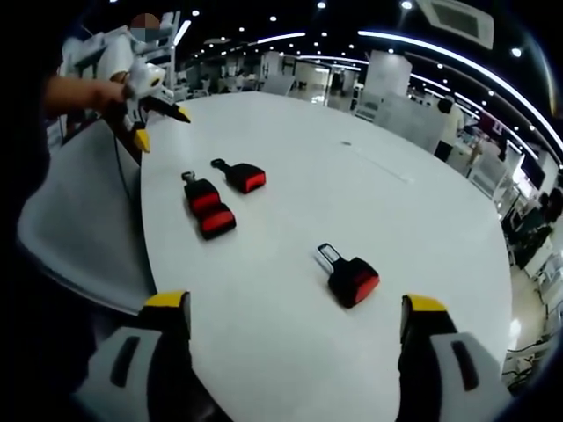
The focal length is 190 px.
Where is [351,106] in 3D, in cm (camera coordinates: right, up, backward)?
(179.2, 308.5, -440.3)

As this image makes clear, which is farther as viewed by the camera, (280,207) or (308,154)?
(308,154)

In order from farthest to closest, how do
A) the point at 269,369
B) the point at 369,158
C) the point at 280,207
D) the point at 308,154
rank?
the point at 369,158 → the point at 308,154 → the point at 280,207 → the point at 269,369

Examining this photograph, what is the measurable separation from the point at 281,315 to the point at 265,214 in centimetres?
15.7

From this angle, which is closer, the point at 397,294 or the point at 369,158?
the point at 397,294

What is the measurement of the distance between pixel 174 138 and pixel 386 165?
70.6 cm

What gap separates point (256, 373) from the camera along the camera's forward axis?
0.127 meters

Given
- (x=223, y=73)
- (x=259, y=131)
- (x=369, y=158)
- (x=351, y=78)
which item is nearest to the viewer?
(x=369, y=158)

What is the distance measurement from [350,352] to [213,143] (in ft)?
1.857

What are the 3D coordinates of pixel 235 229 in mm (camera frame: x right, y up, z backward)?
(-75, -20, -258)

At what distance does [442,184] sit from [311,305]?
63.7 centimetres

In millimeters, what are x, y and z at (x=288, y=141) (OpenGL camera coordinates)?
(3, 225, -529)

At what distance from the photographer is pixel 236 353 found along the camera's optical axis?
0.140 m

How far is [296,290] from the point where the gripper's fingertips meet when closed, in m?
0.079

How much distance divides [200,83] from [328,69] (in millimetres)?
3988

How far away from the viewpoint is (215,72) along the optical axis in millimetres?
3872

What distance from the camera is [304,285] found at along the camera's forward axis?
8.12 inches

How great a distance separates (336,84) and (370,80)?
1.295 metres

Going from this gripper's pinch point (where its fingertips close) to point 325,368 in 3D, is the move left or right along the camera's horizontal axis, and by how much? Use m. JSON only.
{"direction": "right", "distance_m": 0.032}

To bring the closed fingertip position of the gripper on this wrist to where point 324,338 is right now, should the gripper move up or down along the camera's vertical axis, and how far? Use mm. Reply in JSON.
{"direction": "down", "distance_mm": 66}

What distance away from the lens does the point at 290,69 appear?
4581 millimetres

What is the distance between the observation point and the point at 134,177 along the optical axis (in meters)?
0.333

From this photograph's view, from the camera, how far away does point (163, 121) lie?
2.386ft

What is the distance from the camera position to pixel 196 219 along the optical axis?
26.1 cm

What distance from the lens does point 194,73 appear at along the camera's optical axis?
3.621 meters

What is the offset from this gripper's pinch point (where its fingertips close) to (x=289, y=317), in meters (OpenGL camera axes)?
(-0.002, -0.046, -0.050)

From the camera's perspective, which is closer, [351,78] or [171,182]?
[171,182]
